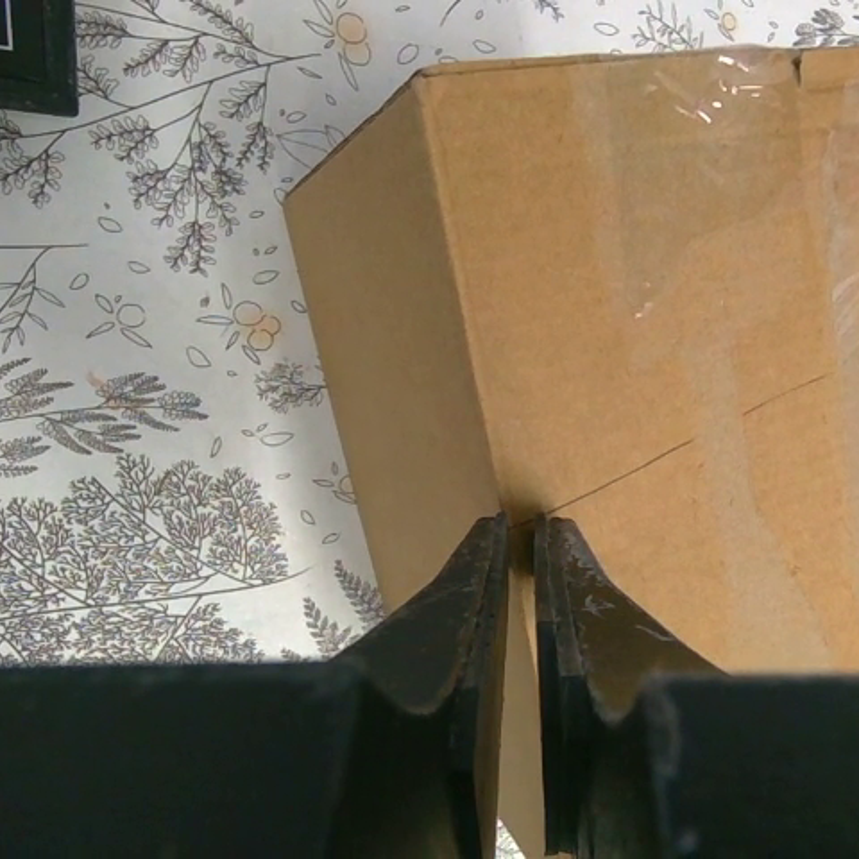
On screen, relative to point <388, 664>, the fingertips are higher.
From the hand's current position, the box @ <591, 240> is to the right.
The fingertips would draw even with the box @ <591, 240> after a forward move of 4.0 centimeters.
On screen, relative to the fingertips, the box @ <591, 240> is higher.
